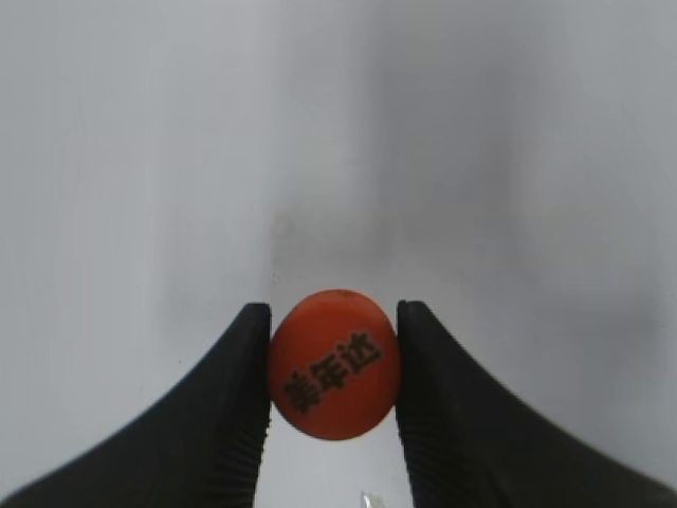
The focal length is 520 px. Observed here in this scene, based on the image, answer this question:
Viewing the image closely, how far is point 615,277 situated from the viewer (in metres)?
0.138

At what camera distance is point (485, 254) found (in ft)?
0.464

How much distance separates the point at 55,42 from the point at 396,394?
0.139 meters

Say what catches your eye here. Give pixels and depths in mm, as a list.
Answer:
- small orange cap (335, 365): 102 mm

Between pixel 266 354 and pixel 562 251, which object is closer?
pixel 266 354

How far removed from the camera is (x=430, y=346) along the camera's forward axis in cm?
9.5

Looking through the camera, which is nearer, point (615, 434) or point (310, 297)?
point (310, 297)

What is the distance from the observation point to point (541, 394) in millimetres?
141

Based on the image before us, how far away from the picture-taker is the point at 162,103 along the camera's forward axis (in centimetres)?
15.1

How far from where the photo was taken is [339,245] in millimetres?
146

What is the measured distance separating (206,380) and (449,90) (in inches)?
3.88

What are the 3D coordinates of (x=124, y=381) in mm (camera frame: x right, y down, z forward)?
(-64, 43, 154)

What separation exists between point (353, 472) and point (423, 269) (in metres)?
0.060

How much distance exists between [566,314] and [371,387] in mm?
66

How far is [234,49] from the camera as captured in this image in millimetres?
148

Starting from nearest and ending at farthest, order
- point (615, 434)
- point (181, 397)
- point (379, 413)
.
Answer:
point (181, 397), point (379, 413), point (615, 434)

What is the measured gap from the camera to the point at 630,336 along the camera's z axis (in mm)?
138

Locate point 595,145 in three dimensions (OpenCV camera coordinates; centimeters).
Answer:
(6.7, -2.3, 13.8)
